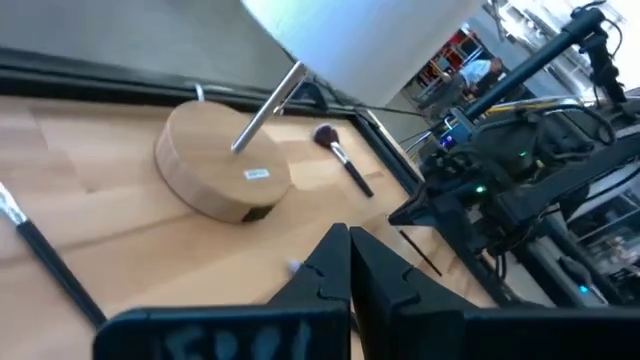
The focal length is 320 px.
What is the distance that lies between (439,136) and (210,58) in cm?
179.5

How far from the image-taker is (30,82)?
0.25 meters

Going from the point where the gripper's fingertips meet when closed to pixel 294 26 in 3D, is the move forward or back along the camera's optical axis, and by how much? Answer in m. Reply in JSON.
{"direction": "forward", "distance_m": 0.093}

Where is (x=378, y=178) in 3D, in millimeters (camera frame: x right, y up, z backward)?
(107, 9, -624)

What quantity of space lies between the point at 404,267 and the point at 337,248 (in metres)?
0.02

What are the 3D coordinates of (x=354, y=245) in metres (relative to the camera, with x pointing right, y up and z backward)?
(0.009, -0.017, -0.089)

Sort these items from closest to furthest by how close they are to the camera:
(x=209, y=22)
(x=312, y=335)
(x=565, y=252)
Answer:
(x=312, y=335), (x=565, y=252), (x=209, y=22)

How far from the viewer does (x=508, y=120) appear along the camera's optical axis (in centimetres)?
39.9

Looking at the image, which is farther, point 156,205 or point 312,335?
point 156,205

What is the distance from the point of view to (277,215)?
0.37m

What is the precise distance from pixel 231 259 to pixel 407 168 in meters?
0.53

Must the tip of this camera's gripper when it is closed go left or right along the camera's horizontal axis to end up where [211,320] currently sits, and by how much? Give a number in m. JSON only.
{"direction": "left", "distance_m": 0.022}

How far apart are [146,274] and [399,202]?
47.7cm

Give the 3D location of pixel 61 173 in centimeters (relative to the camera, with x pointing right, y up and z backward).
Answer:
(-19.2, 0.7, -23.5)

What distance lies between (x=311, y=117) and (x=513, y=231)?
0.41 m

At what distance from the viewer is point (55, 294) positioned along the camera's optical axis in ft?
0.62

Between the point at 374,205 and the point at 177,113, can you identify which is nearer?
the point at 177,113

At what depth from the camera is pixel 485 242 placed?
602 mm

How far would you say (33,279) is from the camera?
0.613 ft

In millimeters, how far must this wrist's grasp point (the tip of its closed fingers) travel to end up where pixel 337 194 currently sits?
376

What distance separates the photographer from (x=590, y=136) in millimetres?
428

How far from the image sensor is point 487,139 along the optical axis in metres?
0.41

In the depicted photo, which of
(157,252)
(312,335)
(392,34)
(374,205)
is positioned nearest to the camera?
(312,335)

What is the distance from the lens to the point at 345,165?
21.96 inches

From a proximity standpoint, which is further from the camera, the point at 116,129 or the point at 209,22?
the point at 209,22

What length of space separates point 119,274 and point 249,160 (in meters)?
0.16

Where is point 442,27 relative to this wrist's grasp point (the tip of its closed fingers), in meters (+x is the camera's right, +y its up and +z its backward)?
(0.068, 0.120, -0.099)
